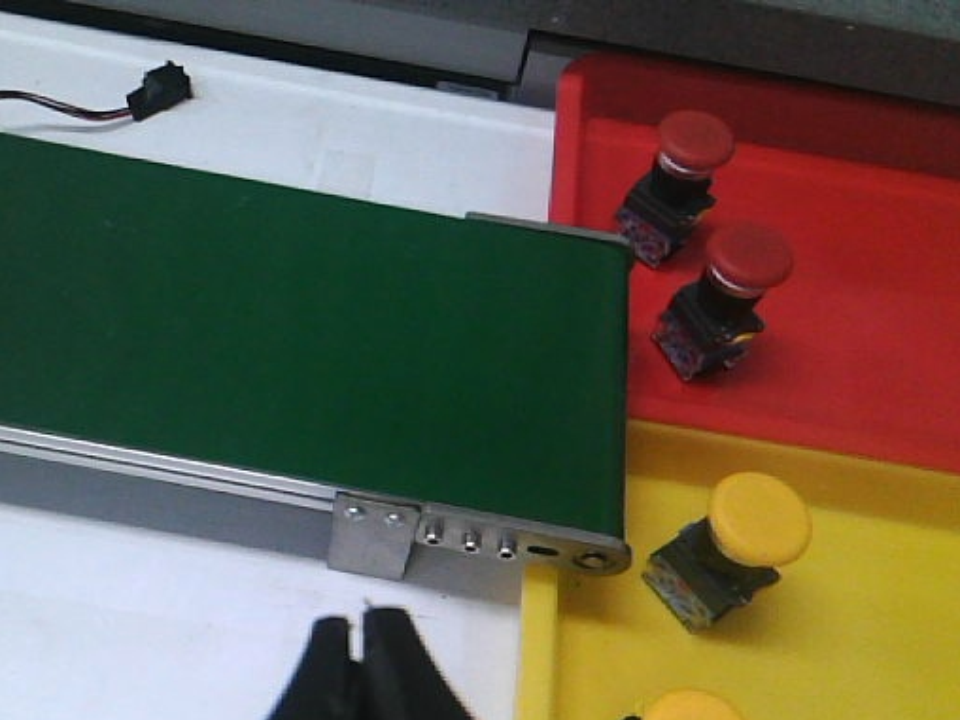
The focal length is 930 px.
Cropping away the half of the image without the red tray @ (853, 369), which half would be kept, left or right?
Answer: right
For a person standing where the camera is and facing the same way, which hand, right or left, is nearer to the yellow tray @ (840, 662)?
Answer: right
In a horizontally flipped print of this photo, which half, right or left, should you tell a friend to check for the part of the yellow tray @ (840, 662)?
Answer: left
